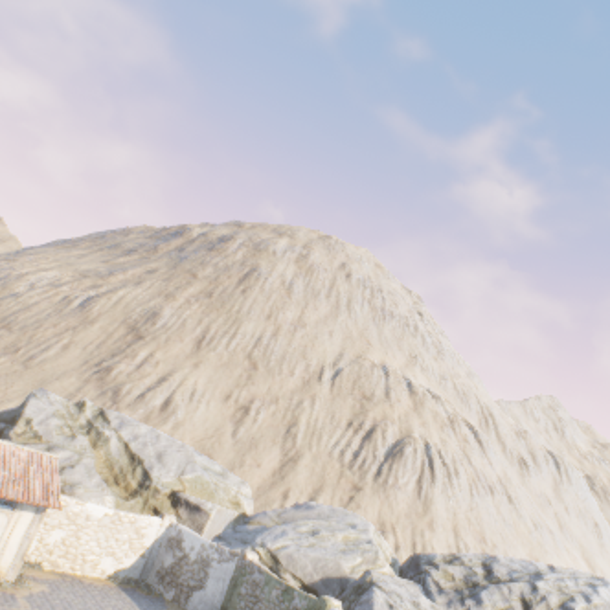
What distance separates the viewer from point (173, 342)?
67960mm

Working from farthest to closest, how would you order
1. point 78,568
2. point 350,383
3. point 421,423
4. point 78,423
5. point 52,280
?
point 52,280
point 350,383
point 421,423
point 78,423
point 78,568

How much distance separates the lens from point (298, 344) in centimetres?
7439

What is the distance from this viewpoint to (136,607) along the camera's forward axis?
25587mm

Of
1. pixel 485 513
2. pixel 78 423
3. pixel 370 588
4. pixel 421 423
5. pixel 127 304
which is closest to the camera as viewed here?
pixel 370 588

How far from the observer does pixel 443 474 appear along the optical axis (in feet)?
186

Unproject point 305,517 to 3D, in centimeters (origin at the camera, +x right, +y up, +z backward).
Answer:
(29, -1197, -3311)

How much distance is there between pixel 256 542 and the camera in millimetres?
28244

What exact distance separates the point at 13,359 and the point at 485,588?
2031 inches

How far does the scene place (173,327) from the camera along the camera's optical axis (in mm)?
70382

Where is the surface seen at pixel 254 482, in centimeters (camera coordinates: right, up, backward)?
(-388, -1525, -5107)

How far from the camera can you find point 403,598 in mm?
23185

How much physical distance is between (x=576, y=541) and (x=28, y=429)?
211 feet

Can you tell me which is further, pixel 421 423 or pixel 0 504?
pixel 421 423

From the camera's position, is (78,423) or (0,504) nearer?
(0,504)

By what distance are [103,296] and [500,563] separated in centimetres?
5819

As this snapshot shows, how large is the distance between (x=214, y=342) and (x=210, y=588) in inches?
1724

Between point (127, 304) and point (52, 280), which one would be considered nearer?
point (127, 304)

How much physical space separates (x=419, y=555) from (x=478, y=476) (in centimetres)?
3553

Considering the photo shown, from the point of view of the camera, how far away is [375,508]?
50.4 m

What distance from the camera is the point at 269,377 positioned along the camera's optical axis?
2624 inches

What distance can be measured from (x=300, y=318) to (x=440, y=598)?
56415mm

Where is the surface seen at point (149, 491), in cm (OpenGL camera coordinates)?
(-783, -991, -3240)
